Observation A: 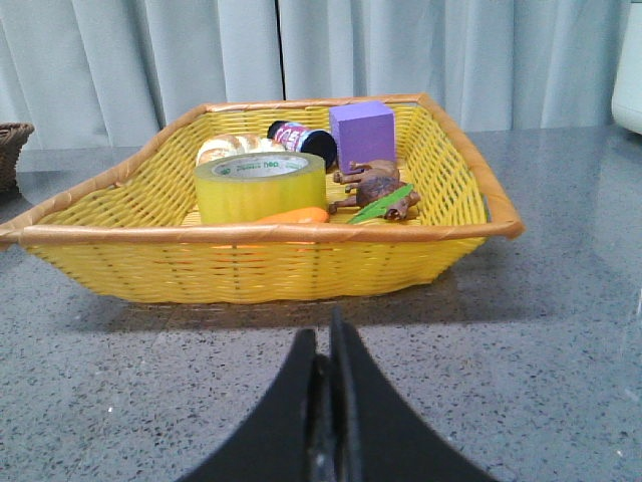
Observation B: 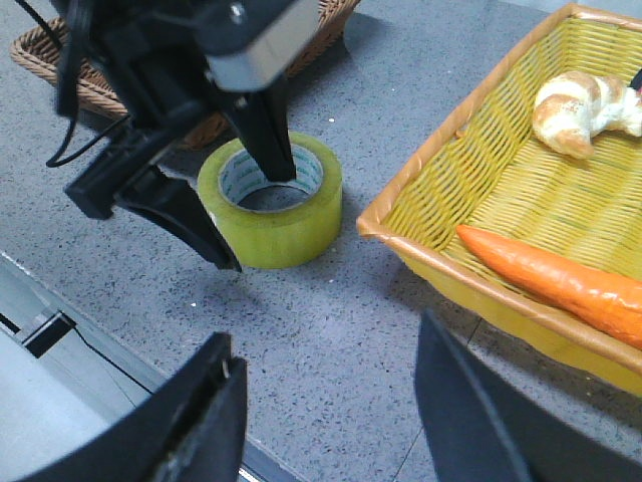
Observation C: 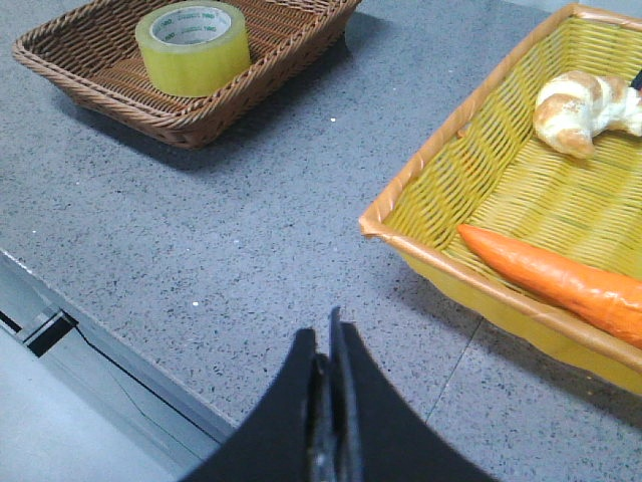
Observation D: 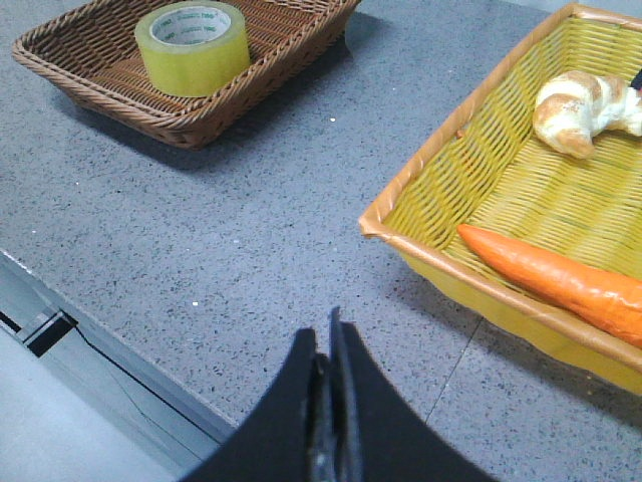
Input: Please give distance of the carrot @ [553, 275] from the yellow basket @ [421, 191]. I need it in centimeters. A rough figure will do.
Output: 10 centimetres.
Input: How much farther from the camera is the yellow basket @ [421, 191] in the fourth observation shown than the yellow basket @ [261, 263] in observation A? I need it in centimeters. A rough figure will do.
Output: 6 centimetres.
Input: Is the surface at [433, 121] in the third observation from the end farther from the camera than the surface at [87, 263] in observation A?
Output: Yes.
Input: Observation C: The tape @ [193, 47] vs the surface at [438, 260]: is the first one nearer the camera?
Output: No.
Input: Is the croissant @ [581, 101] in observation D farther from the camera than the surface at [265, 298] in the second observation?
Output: Yes.
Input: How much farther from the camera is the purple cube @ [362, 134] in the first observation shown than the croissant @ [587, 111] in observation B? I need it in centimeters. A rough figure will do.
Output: 9 centimetres.
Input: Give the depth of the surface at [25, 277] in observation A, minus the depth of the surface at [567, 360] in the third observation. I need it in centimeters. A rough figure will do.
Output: 8 centimetres.
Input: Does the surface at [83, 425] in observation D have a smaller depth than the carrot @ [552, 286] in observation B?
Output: No.
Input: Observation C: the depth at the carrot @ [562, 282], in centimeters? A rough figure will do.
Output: 31 centimetres.
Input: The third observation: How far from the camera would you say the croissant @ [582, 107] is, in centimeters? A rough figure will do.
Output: 42 centimetres.
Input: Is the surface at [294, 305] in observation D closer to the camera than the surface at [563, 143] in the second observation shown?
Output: Yes.
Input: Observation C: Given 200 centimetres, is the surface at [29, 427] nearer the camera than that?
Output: Yes.
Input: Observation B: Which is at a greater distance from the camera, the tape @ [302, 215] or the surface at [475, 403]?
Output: The tape @ [302, 215].
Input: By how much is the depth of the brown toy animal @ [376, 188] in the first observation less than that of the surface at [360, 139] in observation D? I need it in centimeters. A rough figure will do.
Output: 7 centimetres.
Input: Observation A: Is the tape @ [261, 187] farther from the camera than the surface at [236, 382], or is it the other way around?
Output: The tape @ [261, 187].
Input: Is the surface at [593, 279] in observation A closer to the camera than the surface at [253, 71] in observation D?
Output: Yes.
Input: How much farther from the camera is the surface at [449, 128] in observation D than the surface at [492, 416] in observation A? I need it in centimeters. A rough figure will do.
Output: 16 centimetres.
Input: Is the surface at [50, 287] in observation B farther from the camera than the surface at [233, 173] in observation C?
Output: No.
